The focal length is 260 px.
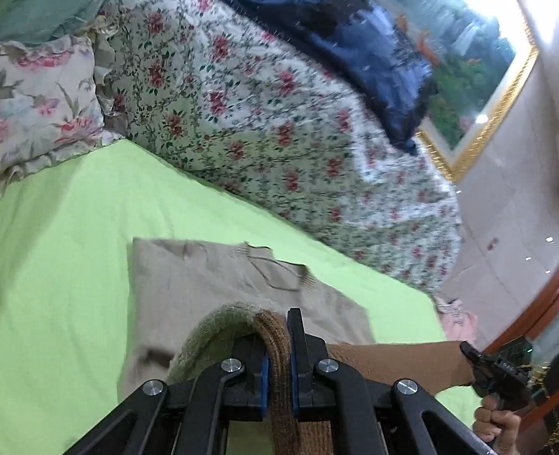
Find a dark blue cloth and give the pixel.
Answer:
(346, 31)

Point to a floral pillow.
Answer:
[14, 106]

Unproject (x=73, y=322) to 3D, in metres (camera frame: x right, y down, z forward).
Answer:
(-0.228, 0.099, 0.199)

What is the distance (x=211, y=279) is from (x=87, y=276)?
180 millimetres

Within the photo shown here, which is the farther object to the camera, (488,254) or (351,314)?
(488,254)

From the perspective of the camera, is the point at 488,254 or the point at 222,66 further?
the point at 488,254

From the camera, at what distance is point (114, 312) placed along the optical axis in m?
0.246

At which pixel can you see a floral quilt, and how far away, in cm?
[251, 115], 44.8 cm

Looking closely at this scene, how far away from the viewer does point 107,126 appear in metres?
0.405

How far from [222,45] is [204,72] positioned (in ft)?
0.209

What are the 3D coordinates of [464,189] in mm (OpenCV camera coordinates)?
(968, -222, 1077)

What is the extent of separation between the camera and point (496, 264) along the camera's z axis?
131.5cm

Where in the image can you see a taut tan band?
(400, 364)

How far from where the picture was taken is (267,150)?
499mm

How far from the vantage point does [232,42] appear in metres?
0.378

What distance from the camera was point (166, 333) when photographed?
0.256 metres

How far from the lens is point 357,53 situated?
16.81 inches

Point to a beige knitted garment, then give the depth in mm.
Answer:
[217, 285], 359 mm

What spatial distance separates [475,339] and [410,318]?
156.4 cm

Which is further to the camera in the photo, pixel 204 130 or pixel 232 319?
pixel 204 130

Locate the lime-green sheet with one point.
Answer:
(43, 260)

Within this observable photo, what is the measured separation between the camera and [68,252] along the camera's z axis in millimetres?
245

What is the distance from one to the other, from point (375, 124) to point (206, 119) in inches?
14.42
